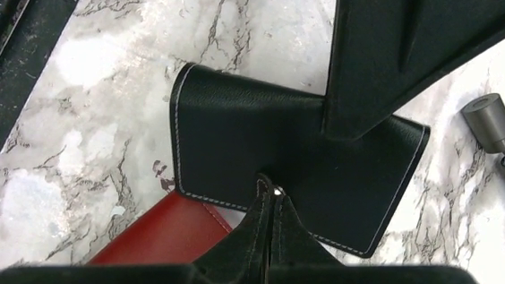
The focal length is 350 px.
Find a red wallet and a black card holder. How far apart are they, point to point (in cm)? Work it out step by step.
Red wallet: at (177, 231), depth: about 20.7 cm
Black card holder: at (239, 128), depth: about 14.5 cm
Offset in the image plane: about 7.2 cm
Depth offset = 20.7 - 14.5 = 6.2 cm
Total distance = sqrt(offset in the image plane^2 + depth offset^2) = sqrt(7.2^2 + 6.2^2) = 9.5 cm
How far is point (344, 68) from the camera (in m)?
0.118
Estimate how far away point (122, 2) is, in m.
0.218
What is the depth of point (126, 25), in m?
0.219
